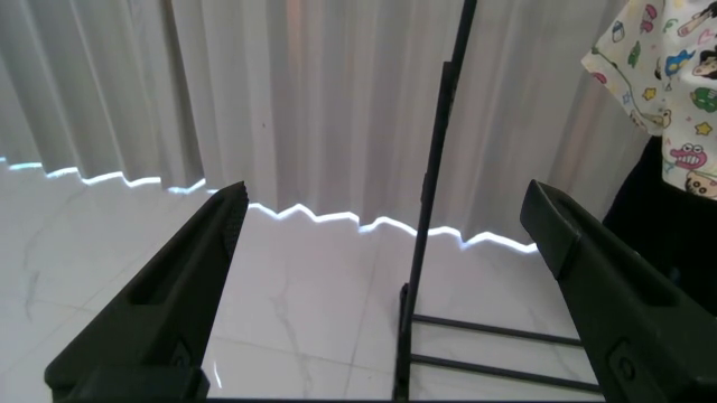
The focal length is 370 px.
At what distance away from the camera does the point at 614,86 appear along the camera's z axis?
28.96 inches

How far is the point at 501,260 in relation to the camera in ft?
4.34

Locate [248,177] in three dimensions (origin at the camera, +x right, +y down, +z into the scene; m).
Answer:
(-0.445, -0.111, 1.516)

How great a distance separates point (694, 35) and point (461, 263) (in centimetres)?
87.4

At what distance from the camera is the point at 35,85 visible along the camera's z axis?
56.69 inches

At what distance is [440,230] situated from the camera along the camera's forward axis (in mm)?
1455

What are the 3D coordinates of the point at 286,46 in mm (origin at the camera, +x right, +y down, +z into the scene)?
(-234, -539, 1233)

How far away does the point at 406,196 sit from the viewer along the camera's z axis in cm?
144.7

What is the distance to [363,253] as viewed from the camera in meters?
1.29

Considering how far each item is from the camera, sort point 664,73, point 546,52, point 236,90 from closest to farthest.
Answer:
point 664,73, point 546,52, point 236,90

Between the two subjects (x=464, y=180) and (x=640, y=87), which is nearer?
(x=640, y=87)

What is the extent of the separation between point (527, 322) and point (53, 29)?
6.340 ft

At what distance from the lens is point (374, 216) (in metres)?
1.50

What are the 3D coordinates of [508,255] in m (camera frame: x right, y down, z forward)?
(0.570, 0.193, 1.343)

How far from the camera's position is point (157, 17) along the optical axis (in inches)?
48.67

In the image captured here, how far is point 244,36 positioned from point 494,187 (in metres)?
1.04

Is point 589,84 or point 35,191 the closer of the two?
point 589,84

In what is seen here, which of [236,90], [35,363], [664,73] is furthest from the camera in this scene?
[236,90]

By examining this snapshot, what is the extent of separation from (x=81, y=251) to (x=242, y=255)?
53.8cm

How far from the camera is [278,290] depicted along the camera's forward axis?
112.6cm

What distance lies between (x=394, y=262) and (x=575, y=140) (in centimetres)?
75.0

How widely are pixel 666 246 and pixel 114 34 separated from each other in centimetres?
178.8
